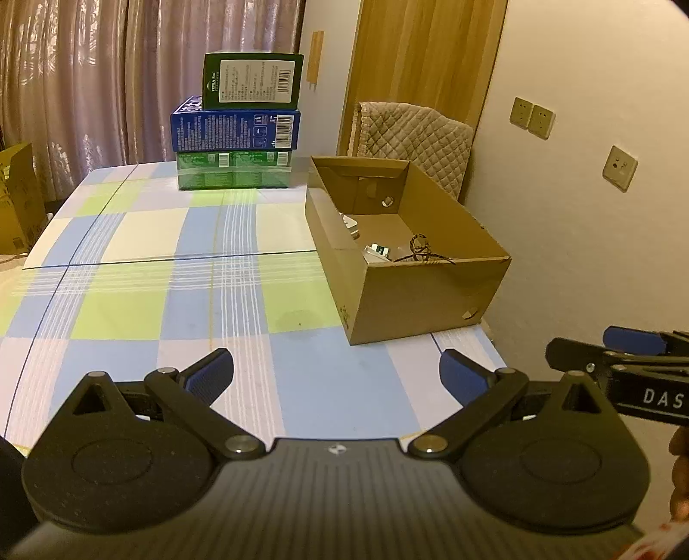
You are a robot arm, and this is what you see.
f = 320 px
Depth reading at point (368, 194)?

About 64.7 cm.

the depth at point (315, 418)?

About 32.2 cm.

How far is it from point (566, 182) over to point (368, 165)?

About 57.9 cm.

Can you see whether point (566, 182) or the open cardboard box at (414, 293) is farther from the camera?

Point (566, 182).

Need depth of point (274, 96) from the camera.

About 58.4 cm.

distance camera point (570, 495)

About 3.5 cm.

